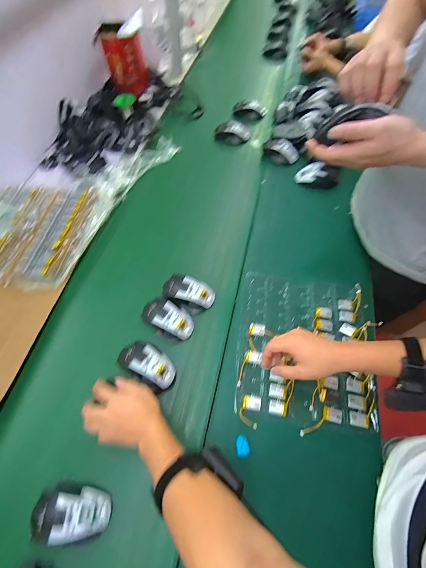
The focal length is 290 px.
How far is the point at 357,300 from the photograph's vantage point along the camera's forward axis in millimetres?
626

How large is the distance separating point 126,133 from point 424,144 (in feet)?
2.84

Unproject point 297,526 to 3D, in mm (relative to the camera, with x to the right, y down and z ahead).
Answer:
(127, 364, 429)

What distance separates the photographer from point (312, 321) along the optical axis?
613 millimetres

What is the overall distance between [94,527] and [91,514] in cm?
1.8

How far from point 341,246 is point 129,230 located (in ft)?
1.88

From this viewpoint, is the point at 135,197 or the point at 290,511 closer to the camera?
the point at 290,511

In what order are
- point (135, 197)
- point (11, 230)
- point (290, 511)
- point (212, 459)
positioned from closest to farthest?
1. point (212, 459)
2. point (290, 511)
3. point (11, 230)
4. point (135, 197)

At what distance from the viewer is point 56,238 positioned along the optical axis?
2.317 ft

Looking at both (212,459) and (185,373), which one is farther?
(185,373)

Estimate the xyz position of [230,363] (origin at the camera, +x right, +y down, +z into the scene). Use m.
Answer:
(0.036, 0.165, 0.590)

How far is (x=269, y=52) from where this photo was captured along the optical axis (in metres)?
1.31

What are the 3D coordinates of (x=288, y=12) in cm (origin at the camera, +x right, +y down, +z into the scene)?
(43.4, -156.6, 164.6)

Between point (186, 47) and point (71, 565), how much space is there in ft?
5.72

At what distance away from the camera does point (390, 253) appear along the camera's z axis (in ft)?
2.13

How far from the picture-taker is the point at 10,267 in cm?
64.4

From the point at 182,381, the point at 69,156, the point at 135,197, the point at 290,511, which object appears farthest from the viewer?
the point at 69,156

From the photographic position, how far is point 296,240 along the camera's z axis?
0.76 metres

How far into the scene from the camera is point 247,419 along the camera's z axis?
0.51m

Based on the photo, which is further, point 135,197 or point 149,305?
point 135,197

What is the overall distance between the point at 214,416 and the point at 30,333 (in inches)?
18.20

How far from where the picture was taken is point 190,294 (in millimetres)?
618

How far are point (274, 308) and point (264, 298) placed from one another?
0.03 m
